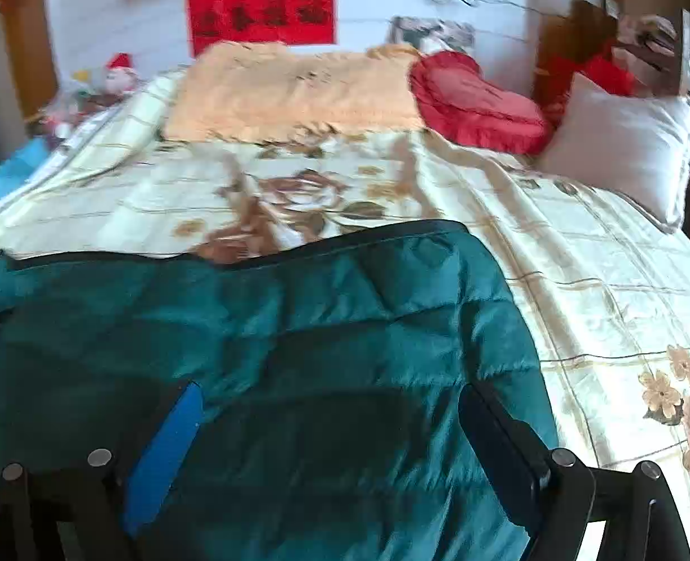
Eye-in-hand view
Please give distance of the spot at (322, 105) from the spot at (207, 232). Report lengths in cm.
52.0

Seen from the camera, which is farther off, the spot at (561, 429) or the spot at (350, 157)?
spot at (350, 157)

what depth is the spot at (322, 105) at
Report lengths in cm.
74.1

